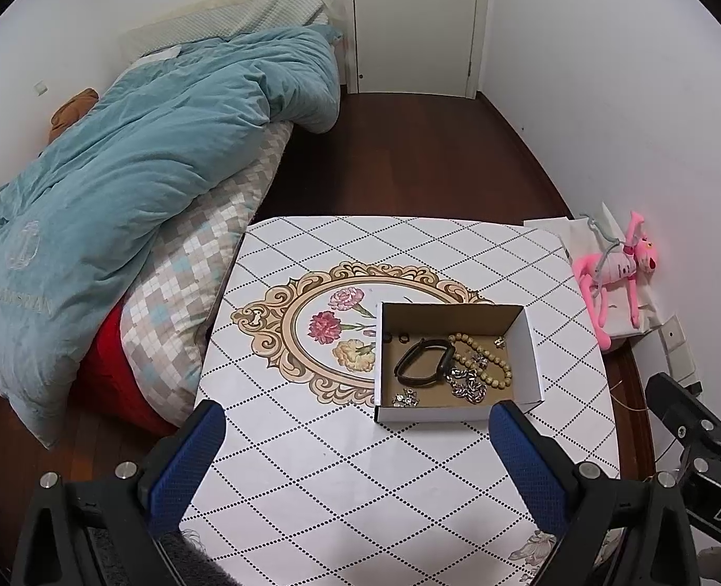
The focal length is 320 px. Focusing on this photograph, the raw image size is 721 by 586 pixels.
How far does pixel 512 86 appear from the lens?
1421mm

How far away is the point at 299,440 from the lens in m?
0.335

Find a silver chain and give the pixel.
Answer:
(469,387)

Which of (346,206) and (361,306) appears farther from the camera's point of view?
(346,206)

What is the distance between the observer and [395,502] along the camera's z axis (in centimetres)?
29.3

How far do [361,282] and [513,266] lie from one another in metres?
0.248

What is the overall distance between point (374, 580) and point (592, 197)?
1294 millimetres

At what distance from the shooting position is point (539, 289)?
45.0 centimetres

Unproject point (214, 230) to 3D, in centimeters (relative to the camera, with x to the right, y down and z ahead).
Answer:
(-25.4, -11.2, 51.4)

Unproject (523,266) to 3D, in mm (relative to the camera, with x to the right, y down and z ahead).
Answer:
(267, -45, 476)

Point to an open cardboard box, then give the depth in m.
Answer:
(526, 354), 0.333 m

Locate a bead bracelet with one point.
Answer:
(488,364)

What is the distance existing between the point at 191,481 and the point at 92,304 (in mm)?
421

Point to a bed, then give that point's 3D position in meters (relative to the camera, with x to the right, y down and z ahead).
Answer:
(105, 204), at (-0.367, -0.134, 0.344)

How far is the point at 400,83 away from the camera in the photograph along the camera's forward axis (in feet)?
6.357

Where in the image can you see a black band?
(426,368)

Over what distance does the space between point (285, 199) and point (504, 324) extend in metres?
1.127

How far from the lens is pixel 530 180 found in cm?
138.1

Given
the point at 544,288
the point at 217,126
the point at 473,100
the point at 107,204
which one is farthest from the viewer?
the point at 473,100

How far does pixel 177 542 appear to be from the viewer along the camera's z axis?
240 mm

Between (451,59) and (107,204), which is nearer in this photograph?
(107,204)

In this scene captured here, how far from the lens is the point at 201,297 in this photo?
457 mm
